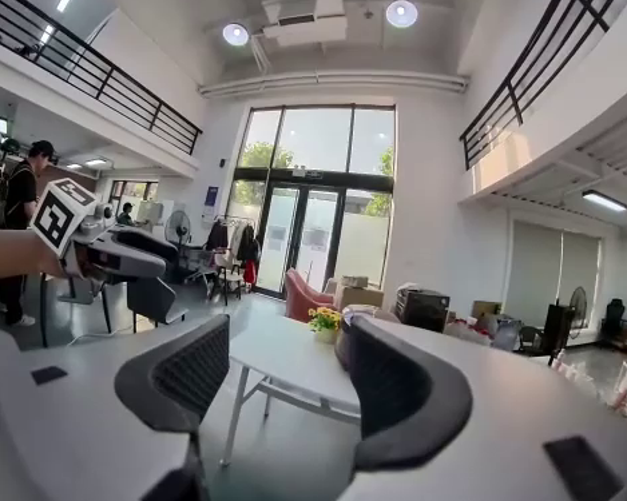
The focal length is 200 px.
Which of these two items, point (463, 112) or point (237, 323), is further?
point (463, 112)

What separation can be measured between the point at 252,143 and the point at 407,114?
3.576 metres

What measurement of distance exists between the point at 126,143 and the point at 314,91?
13.468 ft

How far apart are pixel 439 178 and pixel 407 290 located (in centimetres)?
219.9

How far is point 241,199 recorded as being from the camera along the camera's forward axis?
4342mm

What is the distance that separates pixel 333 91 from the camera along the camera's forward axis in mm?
3657

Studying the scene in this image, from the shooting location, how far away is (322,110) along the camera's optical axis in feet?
13.242

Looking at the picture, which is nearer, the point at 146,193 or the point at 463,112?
the point at 463,112

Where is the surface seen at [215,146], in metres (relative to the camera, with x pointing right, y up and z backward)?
(-2.357, 2.520, -4.150)

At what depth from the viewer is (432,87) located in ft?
10.263

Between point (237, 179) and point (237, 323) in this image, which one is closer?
point (237, 323)

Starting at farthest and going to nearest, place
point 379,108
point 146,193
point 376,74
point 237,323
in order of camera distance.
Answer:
point 146,193
point 379,108
point 376,74
point 237,323

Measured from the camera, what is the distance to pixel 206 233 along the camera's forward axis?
163.28 inches

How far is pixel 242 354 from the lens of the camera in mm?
743

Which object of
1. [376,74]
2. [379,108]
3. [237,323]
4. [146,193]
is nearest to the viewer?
[237,323]

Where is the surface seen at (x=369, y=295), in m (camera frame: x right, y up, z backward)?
(0.715, -0.583, -2.580)

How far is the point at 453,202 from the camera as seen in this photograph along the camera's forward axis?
329.2cm

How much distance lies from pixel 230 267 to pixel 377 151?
373.2 cm

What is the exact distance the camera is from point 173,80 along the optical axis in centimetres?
293.5

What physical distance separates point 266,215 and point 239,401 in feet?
12.362

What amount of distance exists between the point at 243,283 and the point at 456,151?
16.207 ft

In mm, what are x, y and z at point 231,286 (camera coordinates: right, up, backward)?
(-1557, -729, -3723)

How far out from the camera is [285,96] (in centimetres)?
384.7
